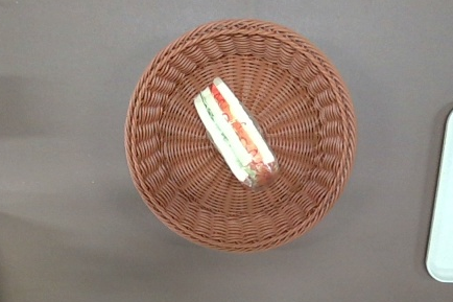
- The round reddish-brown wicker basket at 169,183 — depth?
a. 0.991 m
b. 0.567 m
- b
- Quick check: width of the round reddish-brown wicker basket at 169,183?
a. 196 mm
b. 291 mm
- b
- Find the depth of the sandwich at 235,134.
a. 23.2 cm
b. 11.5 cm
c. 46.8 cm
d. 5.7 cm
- c
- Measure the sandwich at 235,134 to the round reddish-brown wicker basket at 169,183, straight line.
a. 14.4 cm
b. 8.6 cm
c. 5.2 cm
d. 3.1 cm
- a
